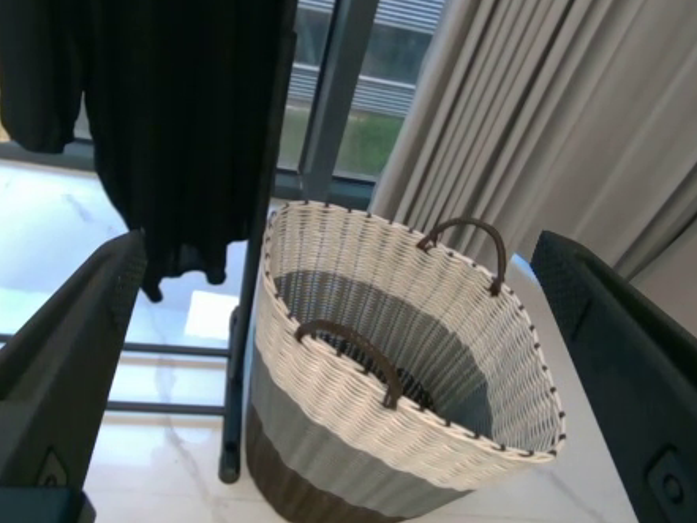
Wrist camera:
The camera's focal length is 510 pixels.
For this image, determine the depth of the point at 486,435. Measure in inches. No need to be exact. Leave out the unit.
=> 33
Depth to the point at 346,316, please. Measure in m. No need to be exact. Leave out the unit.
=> 1.00
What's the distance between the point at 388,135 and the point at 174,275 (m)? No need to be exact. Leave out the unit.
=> 0.96
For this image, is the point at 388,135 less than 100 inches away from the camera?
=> yes
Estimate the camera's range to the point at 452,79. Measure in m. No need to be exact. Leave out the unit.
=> 1.15
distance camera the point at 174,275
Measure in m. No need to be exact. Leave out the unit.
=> 0.79
